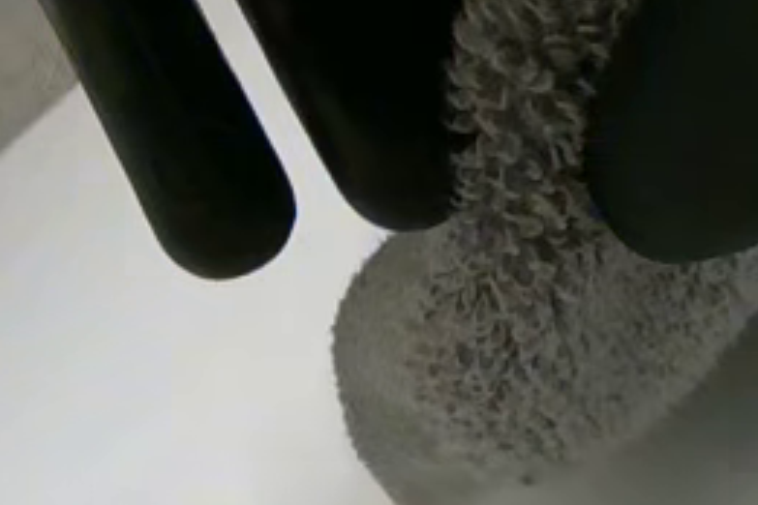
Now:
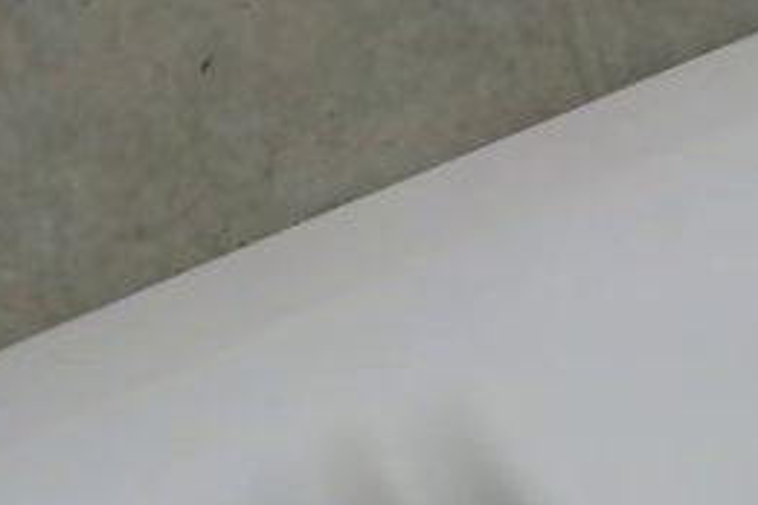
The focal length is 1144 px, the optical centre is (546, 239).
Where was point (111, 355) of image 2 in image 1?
[38, 182]
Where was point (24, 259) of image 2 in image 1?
out of view
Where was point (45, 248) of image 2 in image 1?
out of view
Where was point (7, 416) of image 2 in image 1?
out of view
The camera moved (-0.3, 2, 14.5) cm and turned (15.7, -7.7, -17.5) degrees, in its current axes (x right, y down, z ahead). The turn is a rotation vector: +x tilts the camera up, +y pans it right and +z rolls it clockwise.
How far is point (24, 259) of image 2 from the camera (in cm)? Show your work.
Same point in image 1: out of view, so can't triangulate
Depth by eye ≈ 60.1 cm
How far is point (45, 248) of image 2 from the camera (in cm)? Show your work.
Same point in image 1: out of view, so can't triangulate
Depth by eye ≈ 60.3 cm
